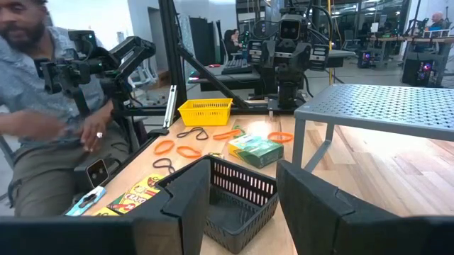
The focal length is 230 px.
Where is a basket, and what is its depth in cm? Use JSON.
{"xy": [202, 112], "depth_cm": 67.8}
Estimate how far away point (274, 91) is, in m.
1.114
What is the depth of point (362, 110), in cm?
31.9
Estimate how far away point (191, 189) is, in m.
0.073
